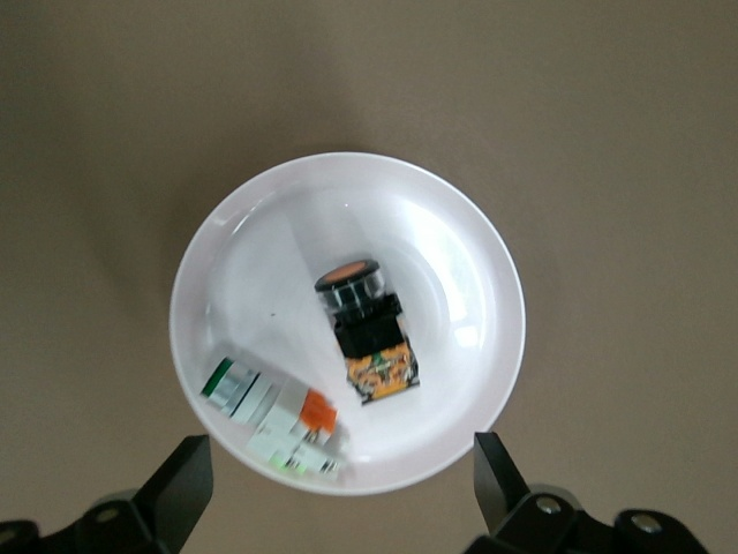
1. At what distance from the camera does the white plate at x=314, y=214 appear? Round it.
~9 inches.
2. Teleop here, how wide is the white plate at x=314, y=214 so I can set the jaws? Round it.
~7 inches.
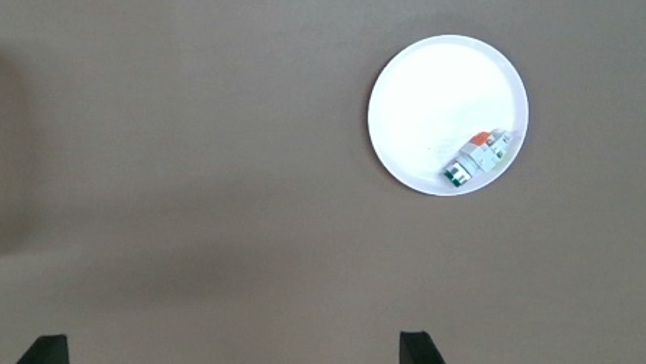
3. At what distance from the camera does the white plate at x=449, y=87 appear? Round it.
~26 inches.
